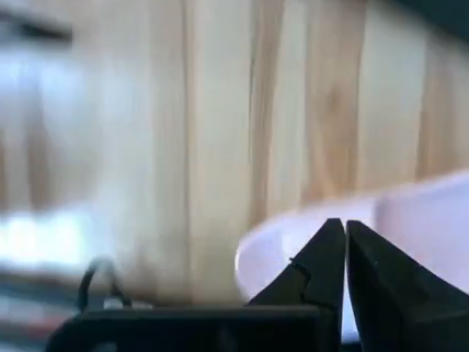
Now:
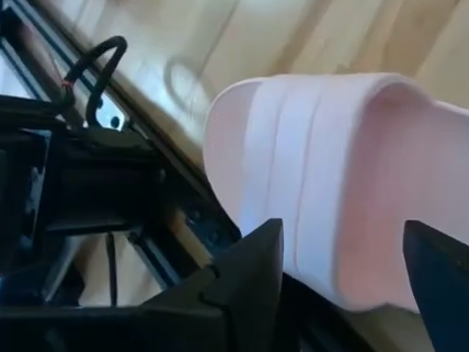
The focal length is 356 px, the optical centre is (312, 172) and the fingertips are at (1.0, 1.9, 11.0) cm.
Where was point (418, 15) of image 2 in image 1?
[337, 138]
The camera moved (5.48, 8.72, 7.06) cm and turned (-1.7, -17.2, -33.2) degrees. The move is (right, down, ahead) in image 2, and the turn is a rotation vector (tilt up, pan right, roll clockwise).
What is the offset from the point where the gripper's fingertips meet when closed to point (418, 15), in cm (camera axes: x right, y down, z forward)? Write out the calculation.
In image 1: (337, 138)
Lens distortion: small
With the camera's turn undone = (337, 138) rotated by (1.7, 17.2, 33.2) degrees = (464, 178)
Parallax in y = 178 - 15 = 163 px
Pixels from centre = 178 - 172 = 6 px
Depth = (focal length * move down - pixels from centre * move ahead) / parallax = (356 * 8.72 - 6 * 7.06) / 163 = (3104.32 - 42.36) / 163 = 3061.96 / 163 = 18.8 cm
Right of the camera = (x - centre x) * depth / focal length = (418 - 312) * 18.8 / 356 = 5.6 cm
Down from the camera = (y - centre y) * depth / focal length = (15 - 172) * 18.8 / 356 = -8.3 cm
Offset = (right, down, depth) - fingertips = (5.6, -8.3, 18.8) - (1.0, 1.9, 11.0) = (4.6, -10.2, 7.8) cm
Would the fingertips close on that exact spot? no
